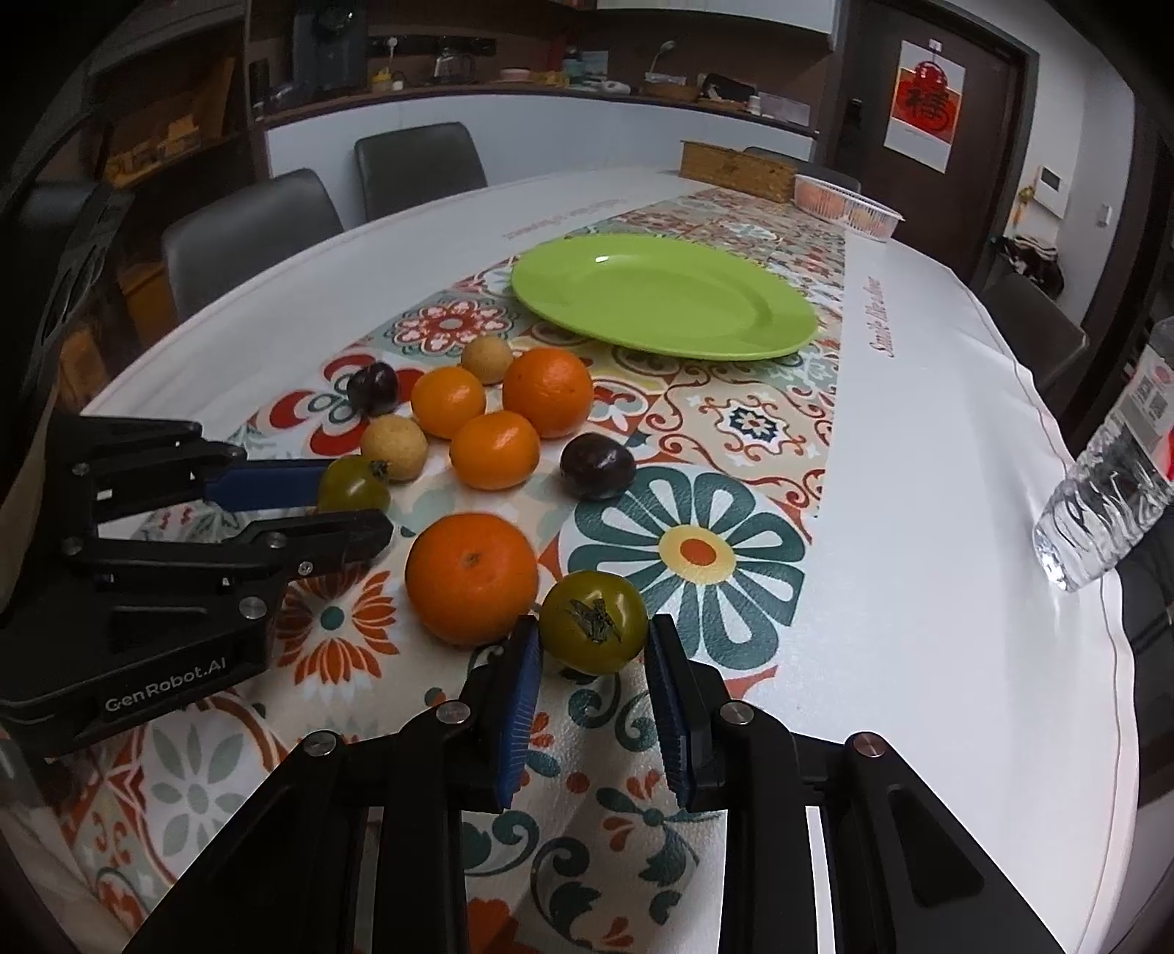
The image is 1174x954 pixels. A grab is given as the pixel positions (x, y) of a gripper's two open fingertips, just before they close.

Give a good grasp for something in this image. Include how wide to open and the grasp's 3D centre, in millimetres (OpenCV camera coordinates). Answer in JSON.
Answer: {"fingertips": [[568, 548], [603, 428]], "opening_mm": 66, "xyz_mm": [-2, -10, 178]}

